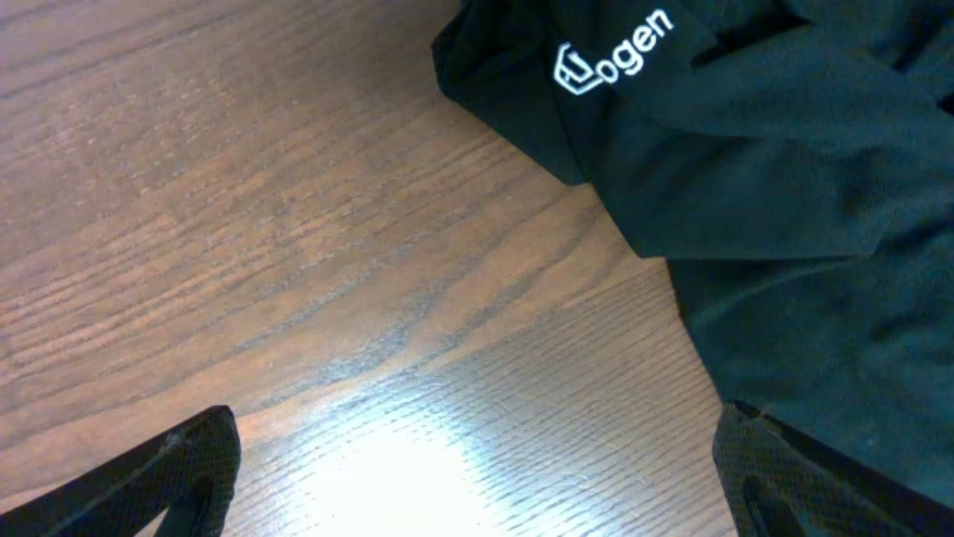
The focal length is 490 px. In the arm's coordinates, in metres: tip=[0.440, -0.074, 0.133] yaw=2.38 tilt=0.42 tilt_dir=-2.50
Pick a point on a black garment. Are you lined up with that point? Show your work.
Black garment: pixel (775, 164)
Spot straight below the gripper: (452, 334)
Error right in the image ≈ 0.138 m
Error up in the image ≈ 0.078 m
Image right, in the arm's axes = (cos(yaw), sin(yaw)) = (cos(2.38), sin(2.38)) = (-0.724, 0.690)
Image up, in the arm's axes = (-sin(yaw), cos(yaw)) = (-0.690, -0.724)
Move = error right × image right + error up × image up = 0.138 × (-0.724, 0.690) + 0.078 × (-0.690, -0.724) = (-0.154, 0.039) m
New position = tip + move = (0.440, -0.074) + (-0.154, 0.039) = (0.286, -0.035) m
Distance to move = √((-0.154)² + 0.039²) = 0.159 m
Lined up (within 0.02 m)? 0.159 ≥ 0.02, so no
